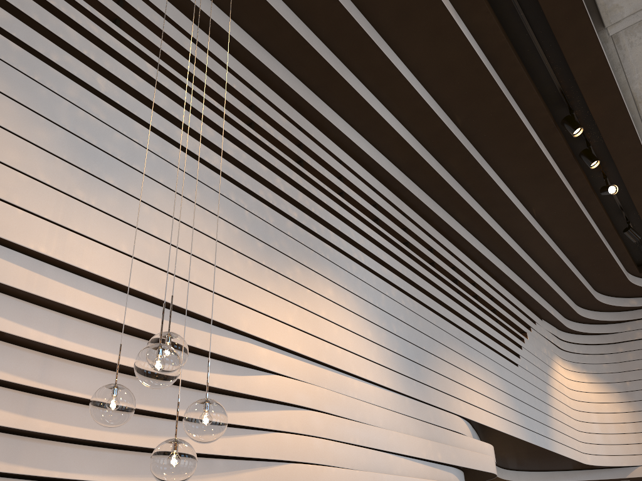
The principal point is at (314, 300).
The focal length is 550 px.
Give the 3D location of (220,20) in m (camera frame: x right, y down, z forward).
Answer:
(-0.71, -2.10, 4.14)

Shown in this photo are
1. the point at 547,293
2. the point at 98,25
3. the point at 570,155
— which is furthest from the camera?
the point at 547,293

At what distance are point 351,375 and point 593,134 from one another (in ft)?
14.9

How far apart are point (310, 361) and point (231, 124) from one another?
1.83 meters

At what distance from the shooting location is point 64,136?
2.78 metres

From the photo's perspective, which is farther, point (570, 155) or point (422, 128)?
point (570, 155)

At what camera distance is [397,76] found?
507 centimetres

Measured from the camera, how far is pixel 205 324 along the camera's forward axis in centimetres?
324

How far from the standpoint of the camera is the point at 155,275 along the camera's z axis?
2985 millimetres

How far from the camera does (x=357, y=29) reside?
4.61 metres

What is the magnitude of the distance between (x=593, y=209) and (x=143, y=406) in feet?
23.1

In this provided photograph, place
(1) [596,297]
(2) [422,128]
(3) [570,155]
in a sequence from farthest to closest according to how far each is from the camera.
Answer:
(1) [596,297] > (3) [570,155] > (2) [422,128]

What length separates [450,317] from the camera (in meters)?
6.15

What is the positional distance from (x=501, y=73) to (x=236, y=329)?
400 centimetres

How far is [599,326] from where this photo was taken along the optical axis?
1018 centimetres

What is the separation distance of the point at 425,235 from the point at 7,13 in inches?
183

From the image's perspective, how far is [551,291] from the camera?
29.2 feet

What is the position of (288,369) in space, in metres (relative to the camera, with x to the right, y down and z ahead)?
(-0.18, 0.46, 3.70)

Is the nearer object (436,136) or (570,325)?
(436,136)

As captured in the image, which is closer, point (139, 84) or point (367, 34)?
point (139, 84)

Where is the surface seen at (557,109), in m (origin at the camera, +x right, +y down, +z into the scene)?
(2.71, -2.13, 6.16)

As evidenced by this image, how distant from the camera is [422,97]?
209 inches

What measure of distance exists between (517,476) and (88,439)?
835cm
